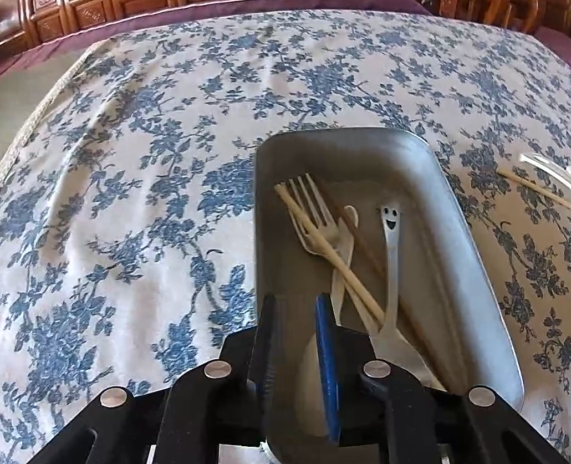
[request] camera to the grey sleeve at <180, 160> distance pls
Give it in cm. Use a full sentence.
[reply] There isn't a grey sleeve in this view.
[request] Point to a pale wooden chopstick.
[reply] <326, 252>
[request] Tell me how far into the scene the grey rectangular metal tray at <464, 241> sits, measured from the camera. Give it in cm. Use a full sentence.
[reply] The range from the camera to the grey rectangular metal tray at <464, 241> is 17.8 cm.
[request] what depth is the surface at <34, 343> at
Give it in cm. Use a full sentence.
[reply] Measured from the camera, the surface at <34, 343> is 19.3 cm away.
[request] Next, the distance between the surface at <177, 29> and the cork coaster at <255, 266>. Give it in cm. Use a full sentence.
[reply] This image doesn't seem to have a cork coaster in it.
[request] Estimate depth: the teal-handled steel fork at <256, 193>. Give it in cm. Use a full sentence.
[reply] I don't see any teal-handled steel fork in this image.
